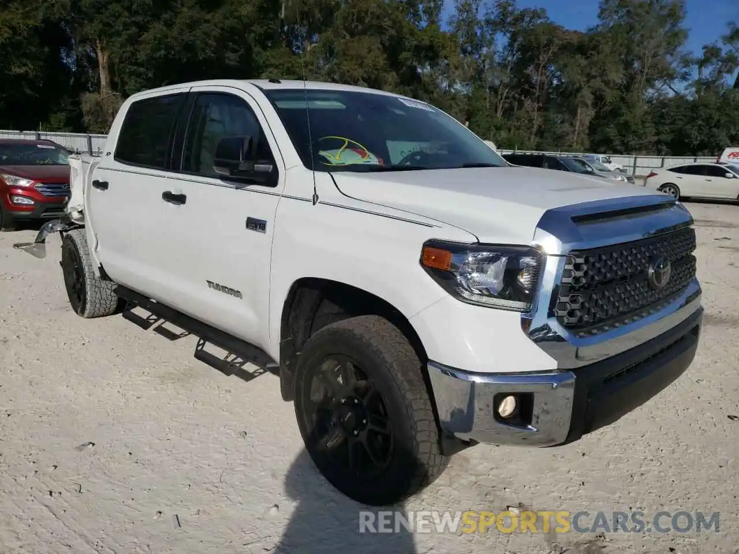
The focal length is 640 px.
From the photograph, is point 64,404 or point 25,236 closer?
point 64,404

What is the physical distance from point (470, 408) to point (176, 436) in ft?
6.50

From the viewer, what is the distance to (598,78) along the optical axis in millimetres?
56688

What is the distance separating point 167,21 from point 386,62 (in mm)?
15367

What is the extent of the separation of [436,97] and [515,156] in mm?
29948

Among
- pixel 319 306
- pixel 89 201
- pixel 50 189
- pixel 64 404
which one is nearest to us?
pixel 319 306

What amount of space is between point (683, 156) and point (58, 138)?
40.4 meters

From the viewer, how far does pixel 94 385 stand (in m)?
4.38

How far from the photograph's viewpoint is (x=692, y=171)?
72.1ft

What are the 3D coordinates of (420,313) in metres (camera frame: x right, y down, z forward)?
(0.21, 0.15, 2.59)

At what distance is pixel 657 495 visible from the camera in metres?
3.14

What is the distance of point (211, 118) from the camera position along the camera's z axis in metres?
4.02

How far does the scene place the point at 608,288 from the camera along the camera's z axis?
2678 mm

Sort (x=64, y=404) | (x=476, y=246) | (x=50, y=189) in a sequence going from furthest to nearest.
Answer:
(x=50, y=189), (x=64, y=404), (x=476, y=246)

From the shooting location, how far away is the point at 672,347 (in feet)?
10.1

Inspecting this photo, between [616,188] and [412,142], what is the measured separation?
125cm

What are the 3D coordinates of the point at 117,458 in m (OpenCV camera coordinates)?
(-1.37, 0.99, 3.45)

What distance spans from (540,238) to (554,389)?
0.59 metres

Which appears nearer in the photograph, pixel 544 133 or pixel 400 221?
pixel 400 221

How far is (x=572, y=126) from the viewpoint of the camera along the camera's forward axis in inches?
2255

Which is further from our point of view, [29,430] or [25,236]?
[25,236]

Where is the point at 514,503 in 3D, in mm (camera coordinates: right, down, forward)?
(703, 1101, 3088)

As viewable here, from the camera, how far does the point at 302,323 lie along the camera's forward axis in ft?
10.8
